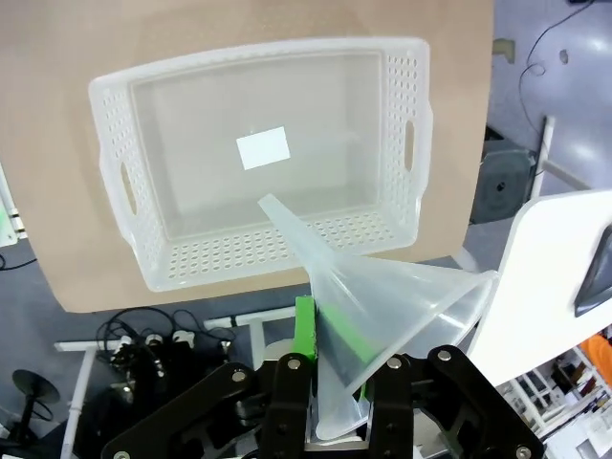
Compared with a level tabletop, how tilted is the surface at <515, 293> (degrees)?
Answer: 2 degrees.
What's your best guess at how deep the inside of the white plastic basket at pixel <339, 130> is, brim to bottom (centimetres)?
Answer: 7.3 centimetres.
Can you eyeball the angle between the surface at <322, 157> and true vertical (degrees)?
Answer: 89 degrees.
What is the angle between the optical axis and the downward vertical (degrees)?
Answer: 32 degrees.
